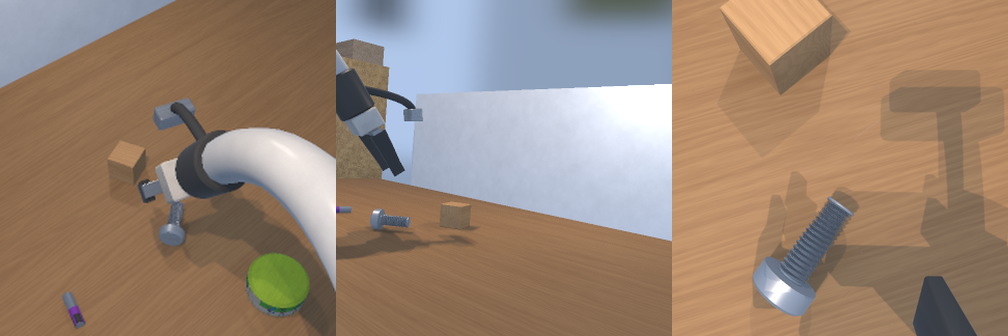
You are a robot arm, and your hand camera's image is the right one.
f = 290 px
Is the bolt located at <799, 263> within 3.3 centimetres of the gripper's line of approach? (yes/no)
no
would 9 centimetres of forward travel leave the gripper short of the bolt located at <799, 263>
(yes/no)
no
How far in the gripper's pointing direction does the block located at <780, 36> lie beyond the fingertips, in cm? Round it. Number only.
12
